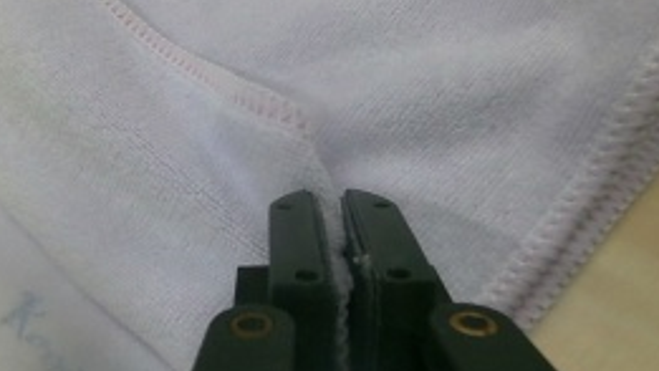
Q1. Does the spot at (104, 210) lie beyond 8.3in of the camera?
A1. no

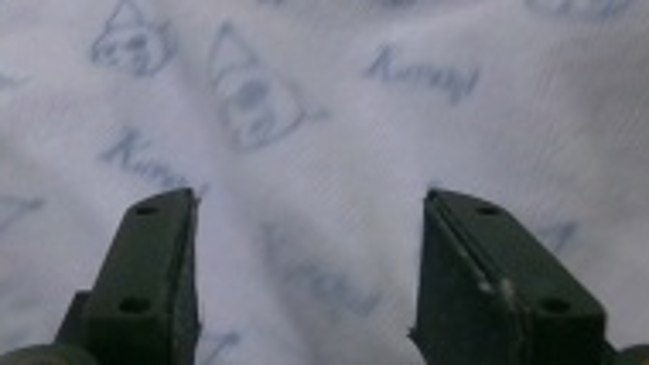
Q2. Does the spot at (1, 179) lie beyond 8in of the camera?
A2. no

